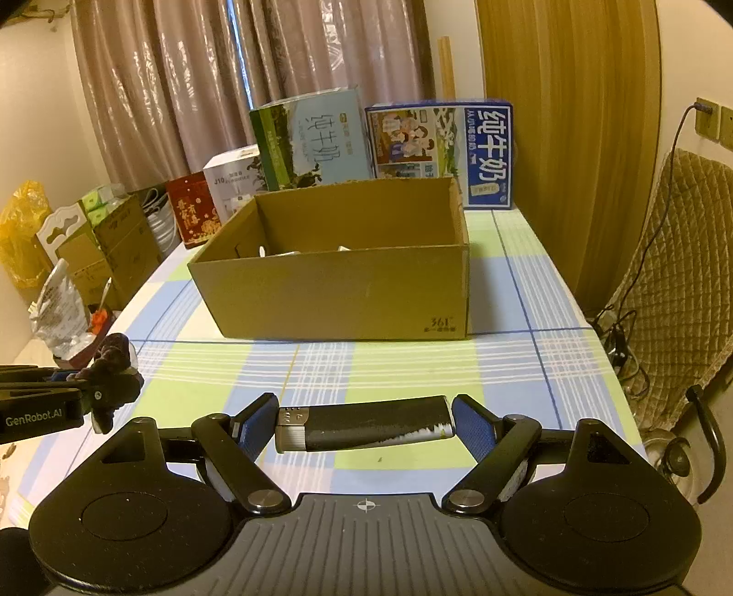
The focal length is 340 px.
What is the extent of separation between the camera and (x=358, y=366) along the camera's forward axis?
398 millimetres

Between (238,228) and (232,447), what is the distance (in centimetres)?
47.6

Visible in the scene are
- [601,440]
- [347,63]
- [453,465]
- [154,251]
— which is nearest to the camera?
[601,440]

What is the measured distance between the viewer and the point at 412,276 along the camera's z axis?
34.8cm

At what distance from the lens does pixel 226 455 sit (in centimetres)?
7.3

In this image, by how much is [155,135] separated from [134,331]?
1401mm

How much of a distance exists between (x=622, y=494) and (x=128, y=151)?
2201 mm

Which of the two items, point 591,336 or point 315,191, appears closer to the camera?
point 591,336

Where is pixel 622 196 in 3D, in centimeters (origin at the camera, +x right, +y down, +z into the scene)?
(68.1, -32.0, 68.0)

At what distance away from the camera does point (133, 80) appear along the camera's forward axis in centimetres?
112.8

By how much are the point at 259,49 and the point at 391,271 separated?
4.701ft

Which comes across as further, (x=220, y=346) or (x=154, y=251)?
(x=154, y=251)

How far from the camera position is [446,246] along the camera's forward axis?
0.321 metres

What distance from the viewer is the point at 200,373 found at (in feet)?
1.384

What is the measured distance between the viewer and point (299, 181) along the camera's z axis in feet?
2.054

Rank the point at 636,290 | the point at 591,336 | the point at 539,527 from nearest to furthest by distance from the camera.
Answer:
the point at 539,527, the point at 591,336, the point at 636,290

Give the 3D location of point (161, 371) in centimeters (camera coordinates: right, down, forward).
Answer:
(-29.9, 7.8, 43.5)

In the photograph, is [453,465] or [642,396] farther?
[642,396]

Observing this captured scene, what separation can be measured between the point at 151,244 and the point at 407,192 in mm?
1360

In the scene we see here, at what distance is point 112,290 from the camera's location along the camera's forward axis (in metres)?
1.062

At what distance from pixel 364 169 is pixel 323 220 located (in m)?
0.149

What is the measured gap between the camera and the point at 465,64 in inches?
25.91

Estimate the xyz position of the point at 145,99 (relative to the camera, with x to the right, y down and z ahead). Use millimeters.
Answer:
(-1109, -1099, 1204)
